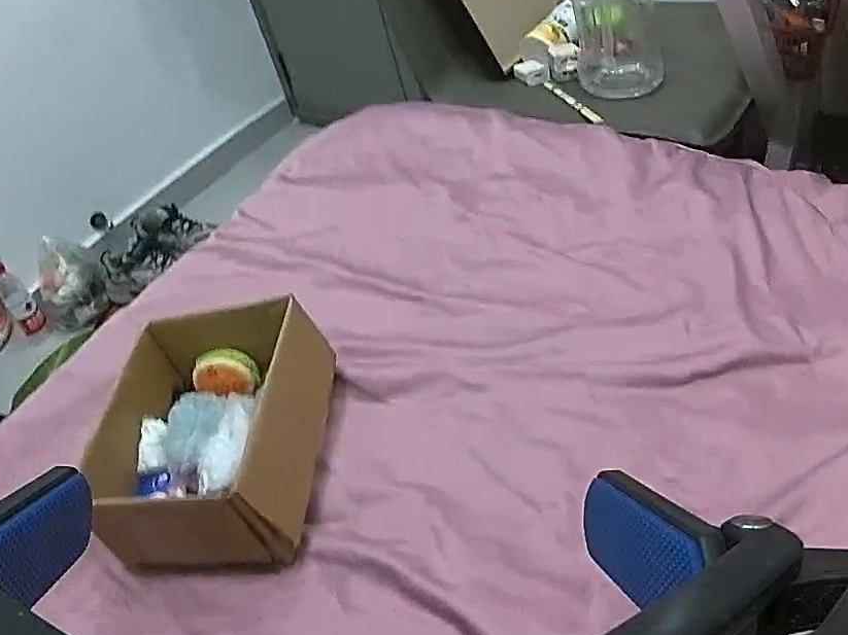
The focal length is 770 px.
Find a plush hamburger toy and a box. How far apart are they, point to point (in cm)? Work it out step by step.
Plush hamburger toy: at (224, 369), depth ≈ 65.3 cm
Box: at (252, 527), depth ≈ 50.2 cm
Difference across the image ≈ 10.0 cm
Depth difference = 65.3 − 50.2 = 15.1 cm
Straight-line distance = √(difference across the image² + depth difference²) = √(10.0² + 15.1²) = 18.1 cm
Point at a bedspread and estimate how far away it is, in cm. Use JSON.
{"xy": [539, 309], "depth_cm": 65.9}
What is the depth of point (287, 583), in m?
0.524
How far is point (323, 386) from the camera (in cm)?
62.4
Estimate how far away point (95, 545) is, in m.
0.618
